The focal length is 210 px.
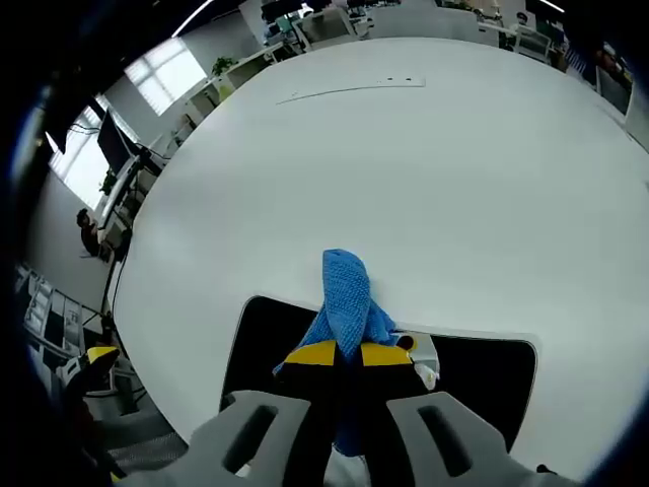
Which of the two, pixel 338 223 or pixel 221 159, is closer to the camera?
pixel 338 223

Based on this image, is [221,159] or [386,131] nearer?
[386,131]

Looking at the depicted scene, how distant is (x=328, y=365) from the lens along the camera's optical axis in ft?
0.257

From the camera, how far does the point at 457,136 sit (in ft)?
0.635

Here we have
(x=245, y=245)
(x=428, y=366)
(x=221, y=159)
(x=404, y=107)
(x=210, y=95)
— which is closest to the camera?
(x=428, y=366)

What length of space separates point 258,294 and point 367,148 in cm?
19.1

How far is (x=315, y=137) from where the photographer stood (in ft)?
0.859

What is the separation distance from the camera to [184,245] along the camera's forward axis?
25.3 cm

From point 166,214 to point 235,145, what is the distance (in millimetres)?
196

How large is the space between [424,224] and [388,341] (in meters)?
0.099

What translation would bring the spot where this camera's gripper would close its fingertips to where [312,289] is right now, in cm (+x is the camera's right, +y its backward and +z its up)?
(-2.9, -3.7, 2.2)

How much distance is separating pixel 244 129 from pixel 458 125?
39.0 cm

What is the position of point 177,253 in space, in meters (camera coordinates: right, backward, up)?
(-0.232, -0.251, -0.009)

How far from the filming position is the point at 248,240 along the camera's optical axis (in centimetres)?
21.0

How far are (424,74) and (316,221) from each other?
0.385m

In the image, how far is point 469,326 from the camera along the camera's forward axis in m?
0.117

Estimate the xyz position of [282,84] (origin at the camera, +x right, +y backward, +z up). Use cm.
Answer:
(-15.1, -46.1, 45.9)

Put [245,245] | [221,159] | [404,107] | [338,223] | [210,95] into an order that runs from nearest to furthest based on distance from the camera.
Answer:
1. [338,223]
2. [245,245]
3. [404,107]
4. [221,159]
5. [210,95]

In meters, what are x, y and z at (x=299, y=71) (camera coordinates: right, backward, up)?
(-0.113, -0.496, 0.553)

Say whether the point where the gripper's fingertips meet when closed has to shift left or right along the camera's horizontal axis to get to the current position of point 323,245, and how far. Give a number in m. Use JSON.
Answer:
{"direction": "left", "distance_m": 0.021}

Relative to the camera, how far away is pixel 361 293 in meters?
0.113

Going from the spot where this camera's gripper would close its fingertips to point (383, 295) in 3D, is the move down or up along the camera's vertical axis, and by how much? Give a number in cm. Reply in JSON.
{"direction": "up", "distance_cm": 2.0}

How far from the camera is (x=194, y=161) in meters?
0.393

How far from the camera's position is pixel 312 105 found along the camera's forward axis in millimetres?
321

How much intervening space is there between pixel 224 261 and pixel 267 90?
1.799 ft

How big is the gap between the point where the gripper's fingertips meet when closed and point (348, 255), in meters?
0.050

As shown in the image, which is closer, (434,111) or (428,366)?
(428,366)
